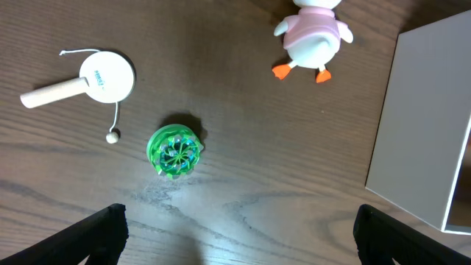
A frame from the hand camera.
[request] If this photo were flipped left-to-right, would the green toy at [175, 147] be to the right or left of the pink-and-white toy at [313, 29]?
(a) right (b) left
[reply] (a)
[request] If this photo were flipped horizontally, left to right, would the pink-and-white toy at [313, 29] be on the right or left side of the green toy at [175, 147]?
(a) right (b) left
[reply] (b)
[request] Cropping in from just one edge, from which edge, bottom or top, would the green toy at [175, 147] survive longer than the pink-and-white toy at [313, 29]?
(a) bottom (b) top
[reply] (b)
